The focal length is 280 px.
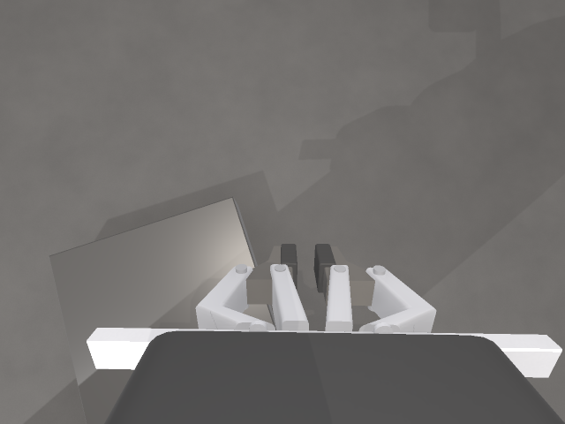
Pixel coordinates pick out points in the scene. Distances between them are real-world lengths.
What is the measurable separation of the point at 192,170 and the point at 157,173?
29 mm

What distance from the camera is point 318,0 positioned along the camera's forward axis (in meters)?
0.264

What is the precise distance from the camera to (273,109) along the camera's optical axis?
0.244 m

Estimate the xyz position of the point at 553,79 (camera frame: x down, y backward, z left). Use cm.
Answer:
(-12.5, -26.7, -25.3)

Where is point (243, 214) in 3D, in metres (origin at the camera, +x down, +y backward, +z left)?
(0.001, -0.229, 0.034)

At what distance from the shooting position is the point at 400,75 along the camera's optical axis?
0.845ft

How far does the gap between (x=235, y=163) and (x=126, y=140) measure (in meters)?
0.094

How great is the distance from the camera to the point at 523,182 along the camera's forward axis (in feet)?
0.818

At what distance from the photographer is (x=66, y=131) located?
0.229m

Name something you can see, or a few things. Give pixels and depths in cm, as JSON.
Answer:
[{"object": "box", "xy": [146, 286], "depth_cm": 17.9}]

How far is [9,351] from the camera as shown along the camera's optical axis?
201mm

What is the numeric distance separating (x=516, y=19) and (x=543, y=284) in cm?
25.1

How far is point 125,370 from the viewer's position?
0.171 m

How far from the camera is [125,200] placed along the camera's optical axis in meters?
0.224
